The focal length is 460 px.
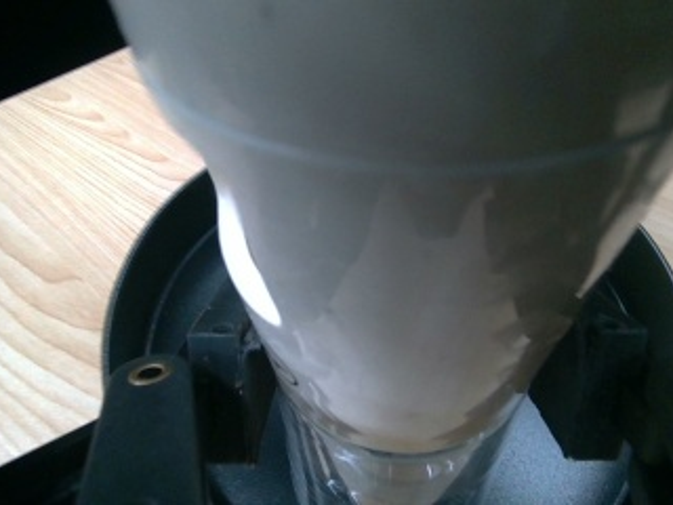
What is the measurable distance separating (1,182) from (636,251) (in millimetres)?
388

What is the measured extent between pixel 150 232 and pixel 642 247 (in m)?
0.237

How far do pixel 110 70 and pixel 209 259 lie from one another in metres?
0.251

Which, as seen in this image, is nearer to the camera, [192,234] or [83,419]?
[83,419]

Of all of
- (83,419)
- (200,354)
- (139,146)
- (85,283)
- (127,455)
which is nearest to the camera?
(127,455)

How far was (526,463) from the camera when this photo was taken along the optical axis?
188mm

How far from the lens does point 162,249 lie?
0.795 ft

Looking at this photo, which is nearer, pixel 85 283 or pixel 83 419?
pixel 83 419

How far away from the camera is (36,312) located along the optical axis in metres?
0.247

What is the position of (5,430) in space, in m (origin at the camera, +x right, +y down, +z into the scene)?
(-0.147, 0.079, 0.208)

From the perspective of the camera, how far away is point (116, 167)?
0.322m

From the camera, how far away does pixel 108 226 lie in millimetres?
286

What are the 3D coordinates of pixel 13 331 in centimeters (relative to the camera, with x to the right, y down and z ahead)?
(-16.6, 4.1, 24.0)

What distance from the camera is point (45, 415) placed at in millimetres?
211

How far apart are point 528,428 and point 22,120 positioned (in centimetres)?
40.9

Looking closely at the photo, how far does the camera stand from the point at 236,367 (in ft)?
0.237

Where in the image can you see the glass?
(434, 261)

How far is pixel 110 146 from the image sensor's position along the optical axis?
1.106 ft
